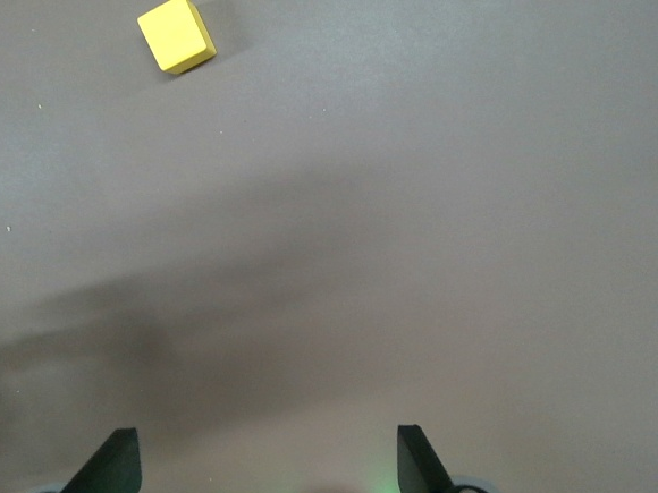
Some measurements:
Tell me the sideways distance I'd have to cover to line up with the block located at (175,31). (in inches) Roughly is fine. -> 4 in to the left
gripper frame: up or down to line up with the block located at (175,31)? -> up
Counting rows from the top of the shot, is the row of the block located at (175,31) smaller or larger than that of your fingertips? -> smaller
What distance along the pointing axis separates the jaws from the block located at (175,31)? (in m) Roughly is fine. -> 0.28 m
